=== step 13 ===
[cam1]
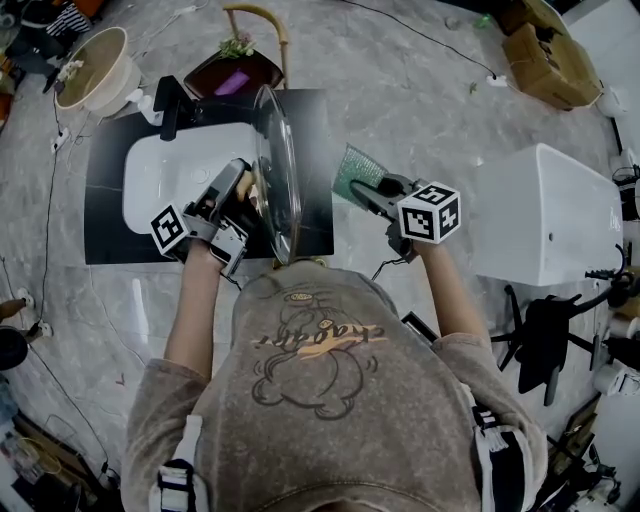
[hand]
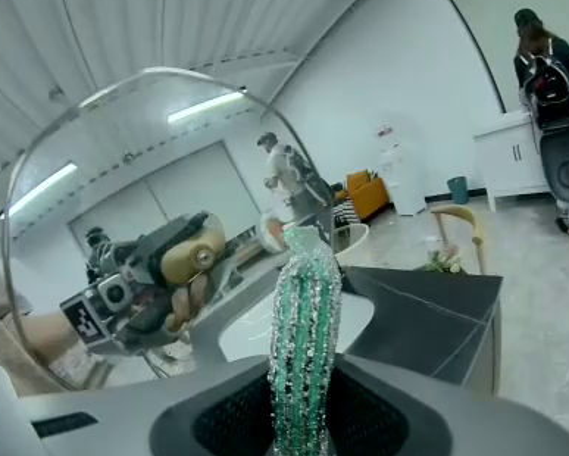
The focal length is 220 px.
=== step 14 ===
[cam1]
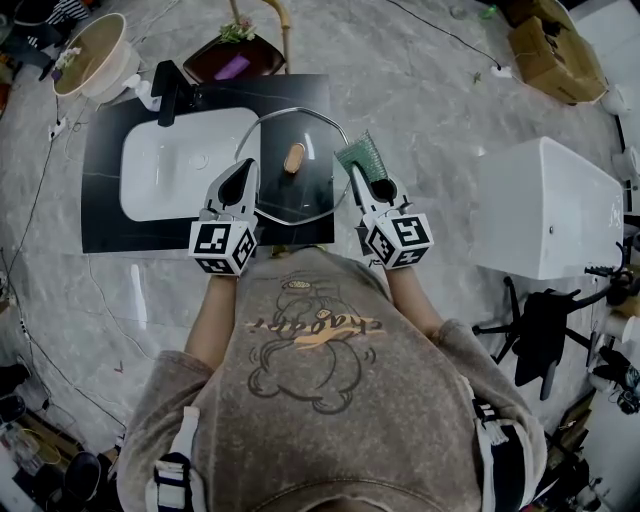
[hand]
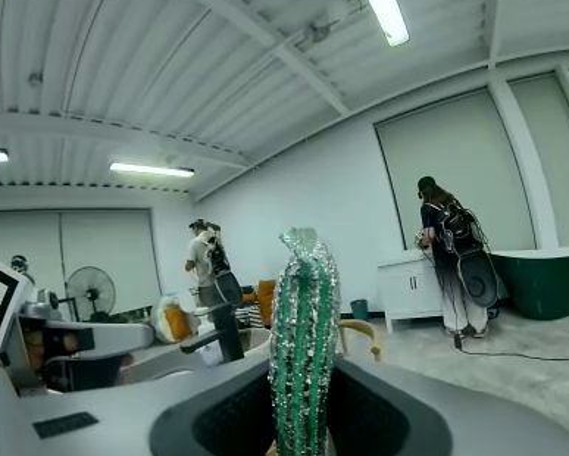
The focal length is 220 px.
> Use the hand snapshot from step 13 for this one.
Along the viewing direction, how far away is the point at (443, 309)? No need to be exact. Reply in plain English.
1 ft, roughly.
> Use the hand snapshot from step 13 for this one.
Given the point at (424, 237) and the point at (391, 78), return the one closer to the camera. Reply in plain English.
The point at (424, 237) is closest.
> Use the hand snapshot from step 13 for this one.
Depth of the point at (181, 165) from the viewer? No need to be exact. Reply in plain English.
Close to 14 ft.
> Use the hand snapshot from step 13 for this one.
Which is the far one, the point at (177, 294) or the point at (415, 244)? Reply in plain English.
Farther: the point at (415, 244)
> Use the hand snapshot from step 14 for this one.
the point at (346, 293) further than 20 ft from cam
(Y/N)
N
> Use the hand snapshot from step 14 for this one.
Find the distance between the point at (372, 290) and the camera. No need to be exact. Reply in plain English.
9 ft or so.
